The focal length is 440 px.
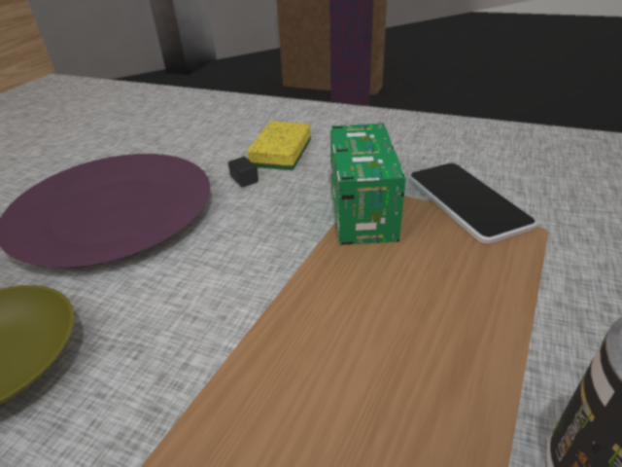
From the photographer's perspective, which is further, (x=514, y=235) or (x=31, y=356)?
(x=514, y=235)

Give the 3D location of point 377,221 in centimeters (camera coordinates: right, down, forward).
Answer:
(6.4, -1.2, 43.0)

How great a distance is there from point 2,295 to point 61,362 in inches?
3.52

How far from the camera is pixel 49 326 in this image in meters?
0.368

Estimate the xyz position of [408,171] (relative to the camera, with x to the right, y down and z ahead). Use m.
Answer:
(0.122, -0.077, 0.558)

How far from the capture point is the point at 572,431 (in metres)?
0.237

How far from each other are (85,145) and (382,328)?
0.533 metres

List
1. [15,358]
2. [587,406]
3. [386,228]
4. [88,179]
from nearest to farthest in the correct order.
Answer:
[587,406]
[15,358]
[386,228]
[88,179]

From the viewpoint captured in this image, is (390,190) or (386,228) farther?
(386,228)

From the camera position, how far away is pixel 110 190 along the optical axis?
21.41 inches

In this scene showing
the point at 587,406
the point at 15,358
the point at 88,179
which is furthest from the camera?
the point at 88,179

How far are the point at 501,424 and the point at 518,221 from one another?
0.750ft

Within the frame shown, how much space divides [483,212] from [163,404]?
35.4 cm

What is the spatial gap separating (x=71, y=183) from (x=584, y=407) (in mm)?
561

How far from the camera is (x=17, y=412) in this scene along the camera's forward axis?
0.314m

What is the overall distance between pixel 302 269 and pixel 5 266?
0.975 ft

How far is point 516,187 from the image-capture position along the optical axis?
519 mm

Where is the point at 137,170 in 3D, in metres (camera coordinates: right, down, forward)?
(-0.222, -0.080, 0.570)

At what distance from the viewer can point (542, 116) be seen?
86.25 inches

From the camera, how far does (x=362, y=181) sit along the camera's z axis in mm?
402

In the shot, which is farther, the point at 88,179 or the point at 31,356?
the point at 88,179

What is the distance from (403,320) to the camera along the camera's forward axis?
0.366 meters

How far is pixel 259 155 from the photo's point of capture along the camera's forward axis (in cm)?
56.9
